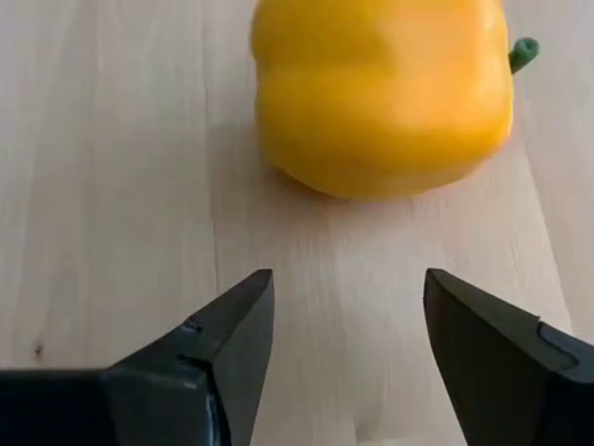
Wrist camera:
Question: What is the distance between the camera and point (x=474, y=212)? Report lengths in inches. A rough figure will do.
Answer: ~7in

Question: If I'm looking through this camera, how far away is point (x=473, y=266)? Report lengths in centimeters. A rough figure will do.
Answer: ~16cm

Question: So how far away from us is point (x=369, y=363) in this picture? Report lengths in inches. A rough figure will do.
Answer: ~6in

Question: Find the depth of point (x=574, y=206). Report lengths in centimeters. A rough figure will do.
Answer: ~17cm

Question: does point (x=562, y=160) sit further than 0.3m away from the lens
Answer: No

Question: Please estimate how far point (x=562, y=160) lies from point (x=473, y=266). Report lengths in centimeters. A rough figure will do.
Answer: ~7cm

